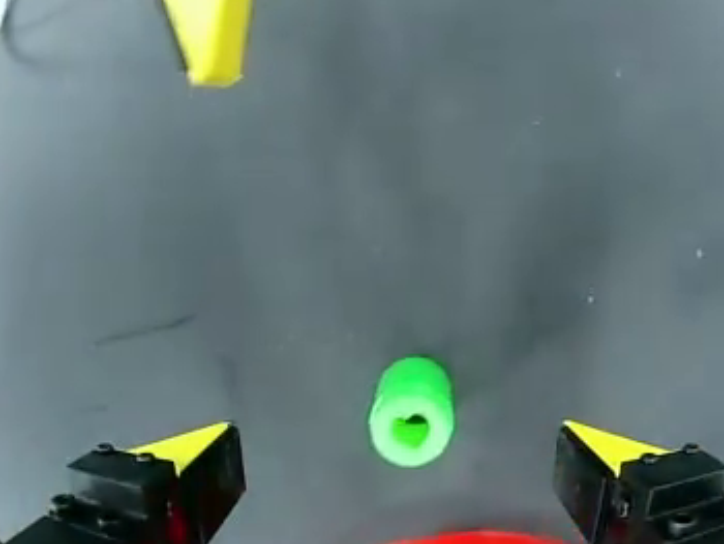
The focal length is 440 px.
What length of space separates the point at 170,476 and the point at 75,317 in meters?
0.16

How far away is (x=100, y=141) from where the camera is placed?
19.3cm

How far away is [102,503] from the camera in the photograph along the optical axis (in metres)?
0.06

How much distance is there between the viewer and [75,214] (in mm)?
193

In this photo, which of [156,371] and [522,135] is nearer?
[522,135]

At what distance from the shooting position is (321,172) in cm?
17.2

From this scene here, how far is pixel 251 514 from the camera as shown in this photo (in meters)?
0.17

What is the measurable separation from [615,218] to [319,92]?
13.2cm

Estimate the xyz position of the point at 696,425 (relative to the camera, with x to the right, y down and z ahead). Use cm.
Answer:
(14.3, 6.8, 14.1)

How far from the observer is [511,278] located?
0.519 ft

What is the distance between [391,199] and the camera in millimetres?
167

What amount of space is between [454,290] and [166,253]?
0.408ft

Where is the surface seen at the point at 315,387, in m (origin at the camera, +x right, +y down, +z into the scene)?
(-0.019, 0.045, 0.168)

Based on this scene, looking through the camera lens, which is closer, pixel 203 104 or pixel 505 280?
pixel 505 280

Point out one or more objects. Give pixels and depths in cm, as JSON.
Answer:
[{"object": "bench", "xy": [605, 106], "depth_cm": 15.4}, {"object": "green cylinder", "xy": [412, 408], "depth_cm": 11.4}]

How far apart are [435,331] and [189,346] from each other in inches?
4.11

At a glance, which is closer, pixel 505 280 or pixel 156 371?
pixel 505 280

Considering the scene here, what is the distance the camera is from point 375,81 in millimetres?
170
